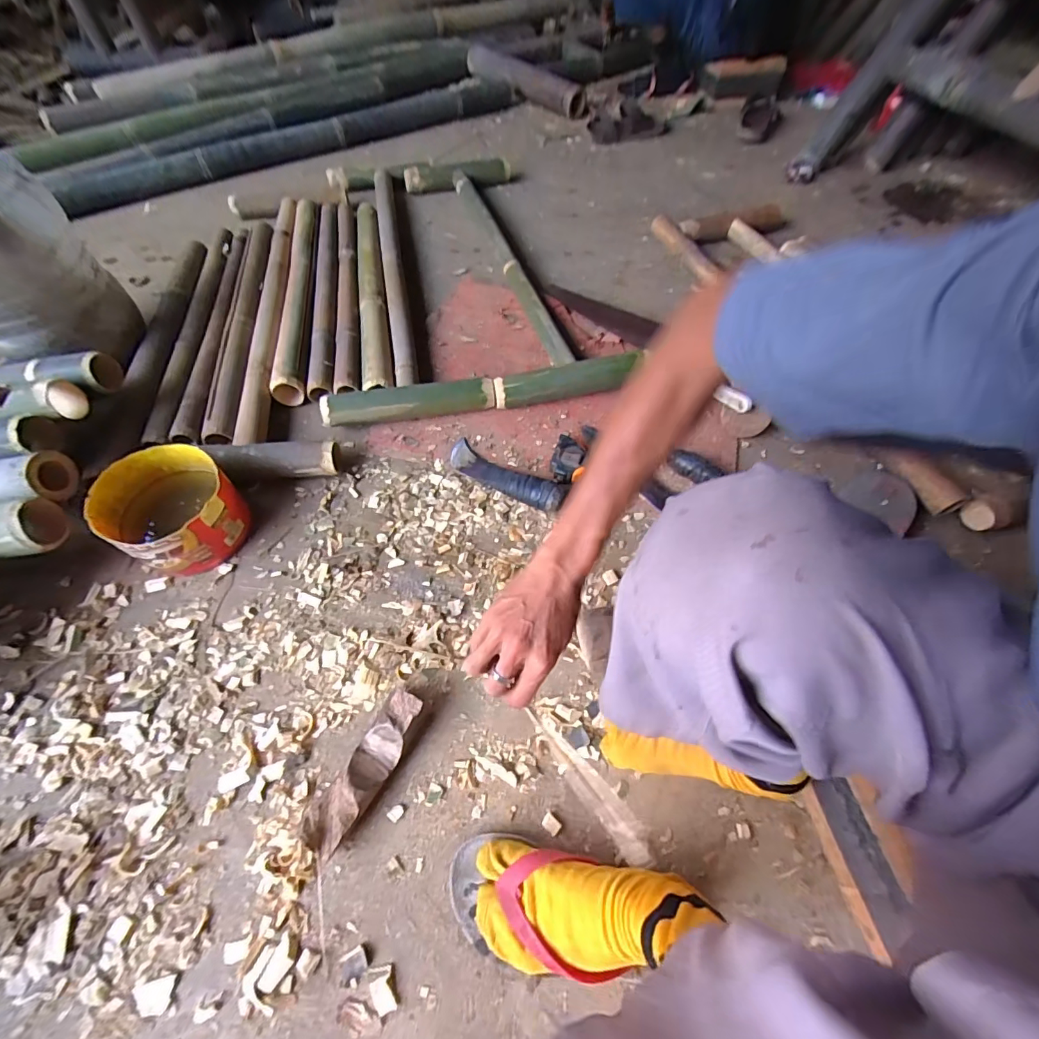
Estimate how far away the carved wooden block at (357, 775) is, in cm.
49.7
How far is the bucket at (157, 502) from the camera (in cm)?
64.0
